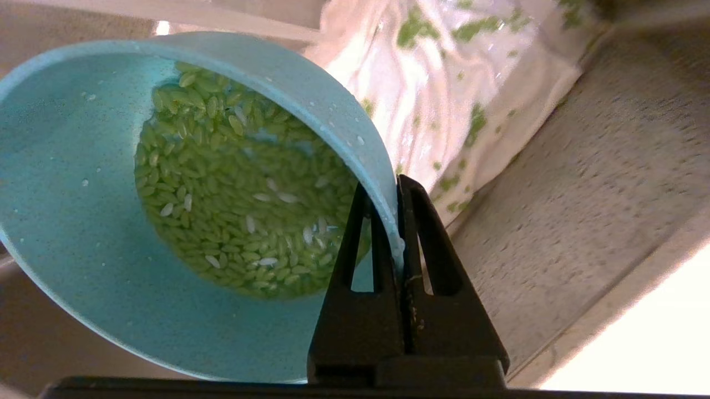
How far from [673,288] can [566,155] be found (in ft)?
0.434

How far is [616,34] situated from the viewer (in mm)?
290

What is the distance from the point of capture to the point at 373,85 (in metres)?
0.338

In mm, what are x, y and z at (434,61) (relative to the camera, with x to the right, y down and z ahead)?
(73, -128, 335)

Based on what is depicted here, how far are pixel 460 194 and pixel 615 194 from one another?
16.8 cm

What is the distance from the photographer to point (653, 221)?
0.182m

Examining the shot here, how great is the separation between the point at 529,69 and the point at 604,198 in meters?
0.153

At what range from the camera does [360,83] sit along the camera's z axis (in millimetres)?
337

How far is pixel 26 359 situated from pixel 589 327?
433 millimetres

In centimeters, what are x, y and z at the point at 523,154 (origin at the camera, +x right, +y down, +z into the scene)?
(15.8, -4.0, 33.6)

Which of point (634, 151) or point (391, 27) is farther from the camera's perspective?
point (391, 27)

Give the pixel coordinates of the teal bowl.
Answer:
(72,232)

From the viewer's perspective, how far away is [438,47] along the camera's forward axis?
33.0 cm

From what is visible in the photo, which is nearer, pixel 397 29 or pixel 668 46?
pixel 668 46

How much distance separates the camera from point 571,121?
293 millimetres

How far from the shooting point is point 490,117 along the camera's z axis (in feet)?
1.127

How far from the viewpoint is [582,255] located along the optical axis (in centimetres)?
21.3
